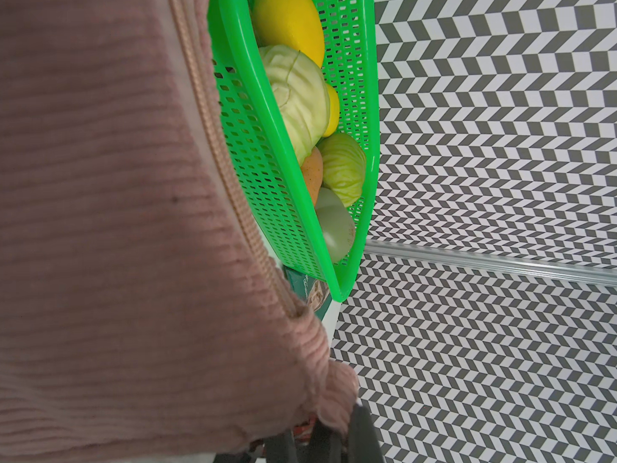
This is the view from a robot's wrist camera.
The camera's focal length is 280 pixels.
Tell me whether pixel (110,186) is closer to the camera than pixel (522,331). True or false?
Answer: true
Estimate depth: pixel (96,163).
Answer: Around 2.6 inches.
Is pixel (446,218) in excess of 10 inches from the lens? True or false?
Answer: true
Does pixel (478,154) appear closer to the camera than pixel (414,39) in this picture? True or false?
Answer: false
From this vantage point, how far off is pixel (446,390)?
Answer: It's about 28.2 inches away.
